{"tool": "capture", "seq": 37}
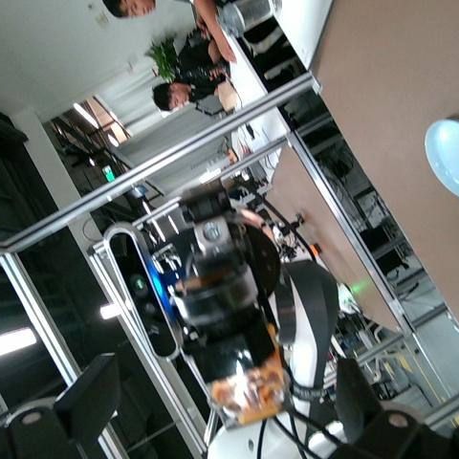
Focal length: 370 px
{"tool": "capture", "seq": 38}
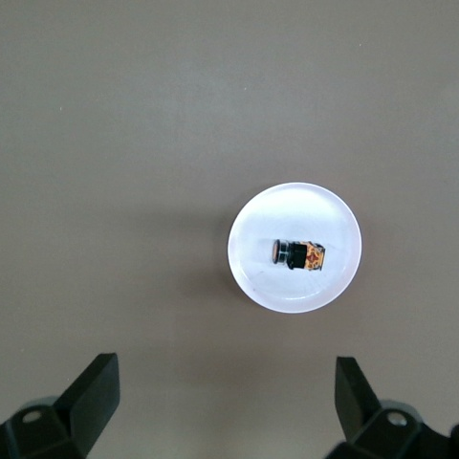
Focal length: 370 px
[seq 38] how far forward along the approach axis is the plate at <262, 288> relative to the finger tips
14 inches.

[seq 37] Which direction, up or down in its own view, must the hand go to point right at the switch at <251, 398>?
Down.

